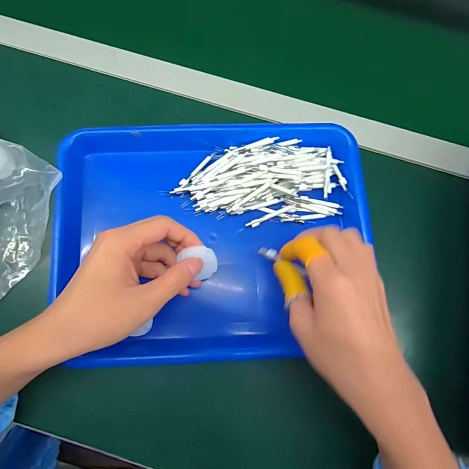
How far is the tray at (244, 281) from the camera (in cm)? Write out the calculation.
Opposite edges: (53, 241), (372, 241)
True size ≈ 34.9 cm
Size in the image = 372 - 53 = 319 px
Focal length ≈ 300 px
Depth = focal length * true size / size in the image = 300 * 34.9 / 319 = 32.8 cm
